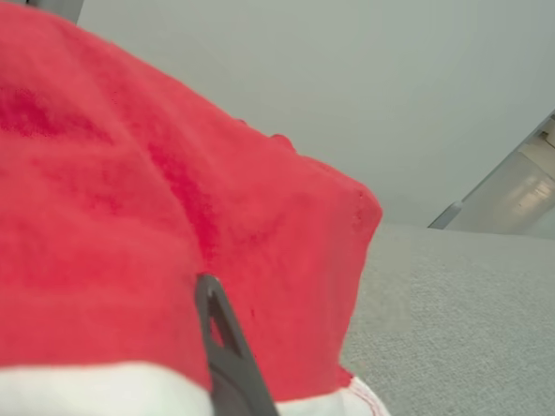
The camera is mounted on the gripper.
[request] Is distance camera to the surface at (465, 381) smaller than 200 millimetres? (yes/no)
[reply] no
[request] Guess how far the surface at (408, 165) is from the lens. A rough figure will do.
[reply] 88 centimetres
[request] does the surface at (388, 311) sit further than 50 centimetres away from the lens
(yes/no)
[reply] no
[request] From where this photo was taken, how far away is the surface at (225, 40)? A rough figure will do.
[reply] 51 centimetres
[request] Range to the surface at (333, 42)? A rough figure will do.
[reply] 60 centimetres
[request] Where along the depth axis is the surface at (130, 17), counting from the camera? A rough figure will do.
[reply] 44 centimetres
